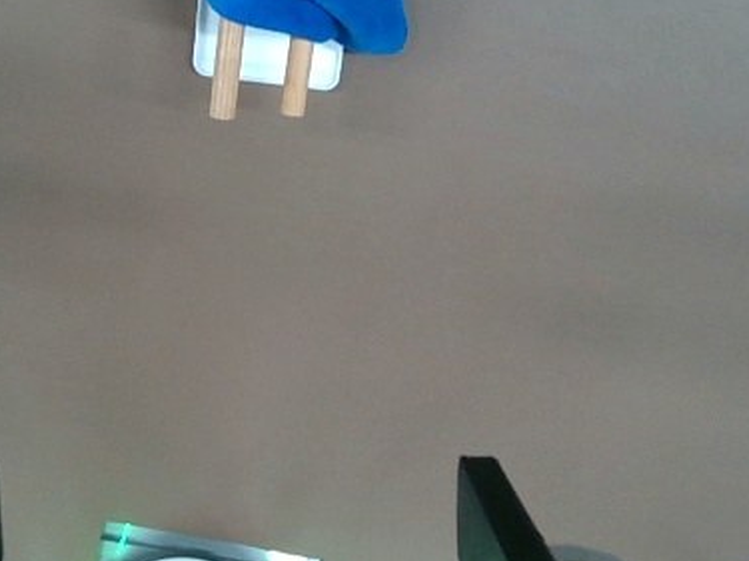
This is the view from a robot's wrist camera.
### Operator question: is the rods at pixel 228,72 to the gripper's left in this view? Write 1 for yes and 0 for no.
1

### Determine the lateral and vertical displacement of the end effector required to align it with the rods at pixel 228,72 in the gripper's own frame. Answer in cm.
Move the gripper 2.0 centimetres to the left and 9.8 centimetres up.

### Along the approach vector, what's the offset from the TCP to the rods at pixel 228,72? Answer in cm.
Still 27.6 centimetres.

